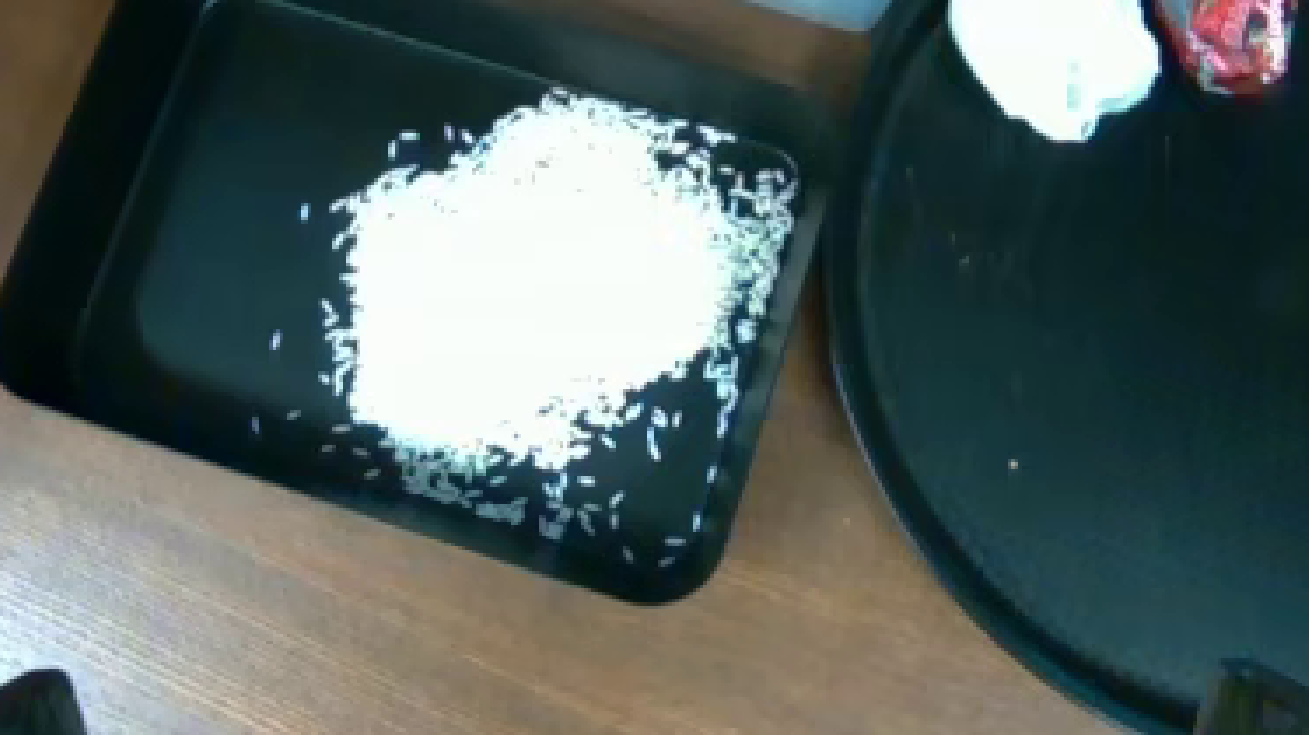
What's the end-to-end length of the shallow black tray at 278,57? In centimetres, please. 27.4 centimetres
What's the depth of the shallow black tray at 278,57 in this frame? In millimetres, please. 448 millimetres
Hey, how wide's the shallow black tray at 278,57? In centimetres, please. 19.4 centimetres
